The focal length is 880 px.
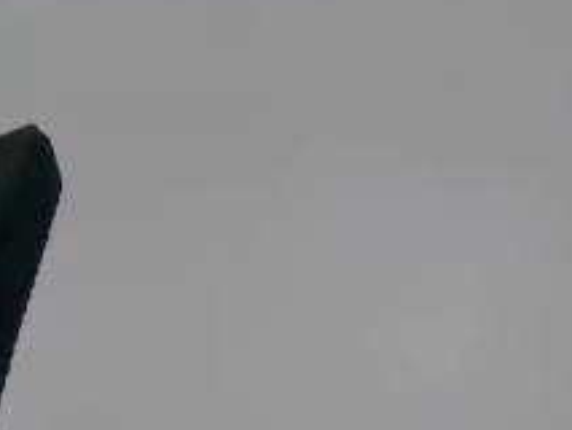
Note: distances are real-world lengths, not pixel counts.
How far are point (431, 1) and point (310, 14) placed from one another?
0.197ft

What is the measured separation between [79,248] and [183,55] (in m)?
0.11

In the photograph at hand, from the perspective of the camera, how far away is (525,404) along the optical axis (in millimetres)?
259

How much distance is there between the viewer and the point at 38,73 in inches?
14.10

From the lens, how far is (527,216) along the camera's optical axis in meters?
0.31

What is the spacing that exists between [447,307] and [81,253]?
121mm

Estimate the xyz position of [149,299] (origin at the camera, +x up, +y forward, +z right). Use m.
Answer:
(-0.027, 0.281, -0.043)

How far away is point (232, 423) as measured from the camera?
25.1 cm

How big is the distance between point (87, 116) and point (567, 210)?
0.609 feet

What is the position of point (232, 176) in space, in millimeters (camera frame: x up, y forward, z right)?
(14, 321, -19)

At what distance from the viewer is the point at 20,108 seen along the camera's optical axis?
34.3 centimetres

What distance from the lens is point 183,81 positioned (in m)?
0.36

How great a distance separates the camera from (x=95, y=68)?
0.36 metres

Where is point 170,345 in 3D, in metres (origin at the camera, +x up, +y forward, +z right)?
(-0.039, 0.269, -0.035)

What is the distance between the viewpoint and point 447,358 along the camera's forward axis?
0.27 metres

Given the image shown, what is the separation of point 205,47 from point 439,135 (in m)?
0.11

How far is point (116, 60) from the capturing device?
14.43 inches
